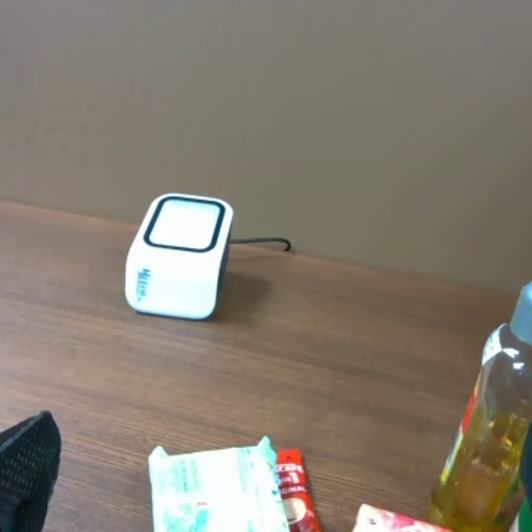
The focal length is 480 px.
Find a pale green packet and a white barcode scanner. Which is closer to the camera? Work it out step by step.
Pale green packet: at (215, 486), depth ~ 26.4 cm
White barcode scanner: at (175, 265), depth ~ 45.3 cm
Comparison: 26.4 < 45.3
Answer: pale green packet
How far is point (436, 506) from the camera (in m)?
0.299
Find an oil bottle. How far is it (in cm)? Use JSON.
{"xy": [526, 374], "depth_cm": 23.5}
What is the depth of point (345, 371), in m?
0.425
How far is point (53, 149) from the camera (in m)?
0.655
